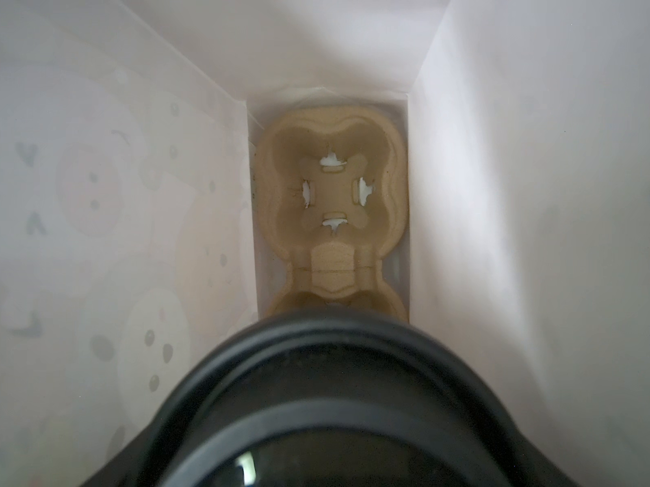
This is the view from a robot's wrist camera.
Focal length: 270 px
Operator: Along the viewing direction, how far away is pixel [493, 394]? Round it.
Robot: Approximately 3 in.
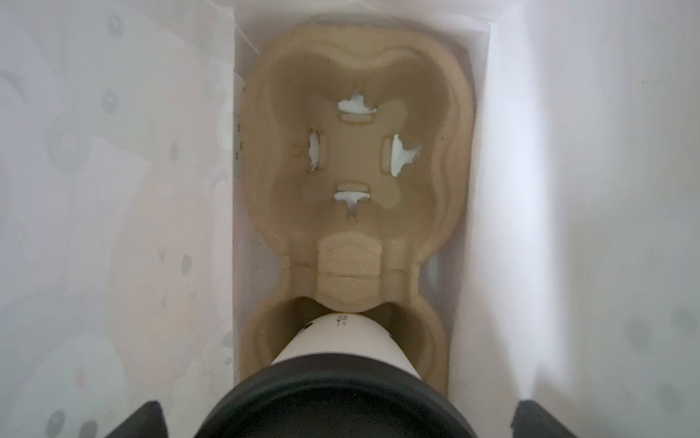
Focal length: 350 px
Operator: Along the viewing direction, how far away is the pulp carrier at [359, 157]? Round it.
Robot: Approximately 7 in.
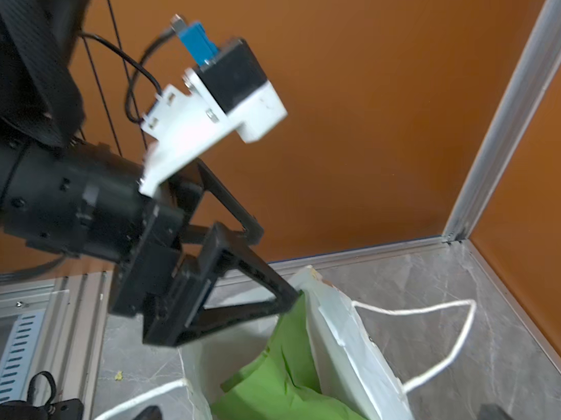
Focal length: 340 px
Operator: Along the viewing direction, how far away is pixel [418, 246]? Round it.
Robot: Approximately 30 in.
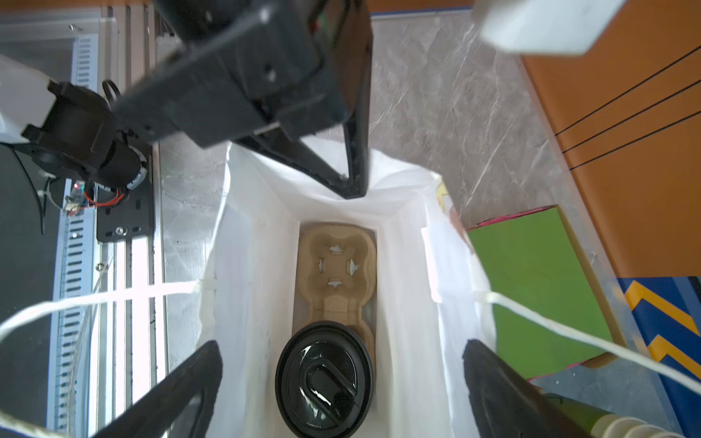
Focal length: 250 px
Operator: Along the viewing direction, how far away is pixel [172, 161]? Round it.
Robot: Approximately 15 in.
